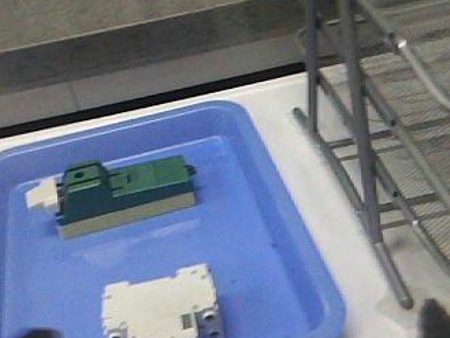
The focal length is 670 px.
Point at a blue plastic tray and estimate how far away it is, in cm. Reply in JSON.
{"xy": [28, 278], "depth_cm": 54.4}
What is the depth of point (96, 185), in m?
0.55
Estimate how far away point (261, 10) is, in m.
0.69
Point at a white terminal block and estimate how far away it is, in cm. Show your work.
Pixel: (167, 315)
Endpoints: (106, 336), (219, 310)
Apparent span = sqrt((219 - 106)**2 + (336 - 310)**2) = 116 px
Actual span ~ 7.5 cm
Distance from the camera = focal length * actual span / apparent span = 670 * 7.5 / 116 = 43.3 cm
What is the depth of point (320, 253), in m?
0.48
